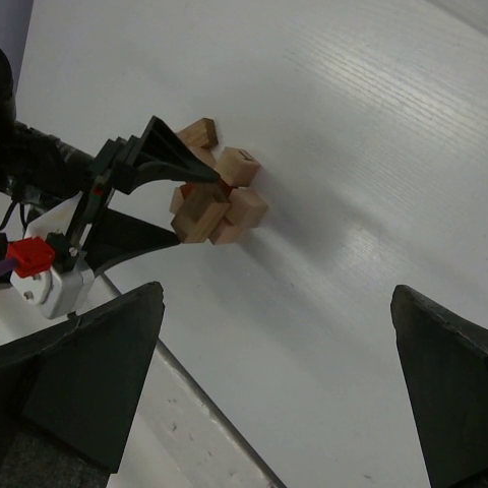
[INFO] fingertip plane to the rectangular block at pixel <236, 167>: 9 in
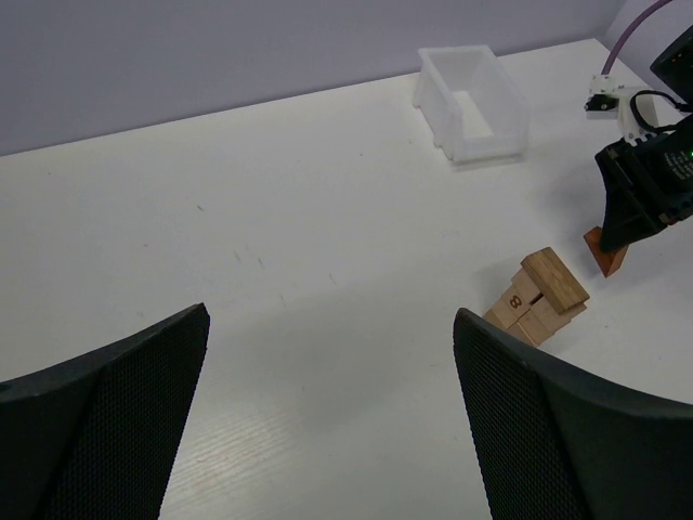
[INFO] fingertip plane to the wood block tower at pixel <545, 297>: 6 in
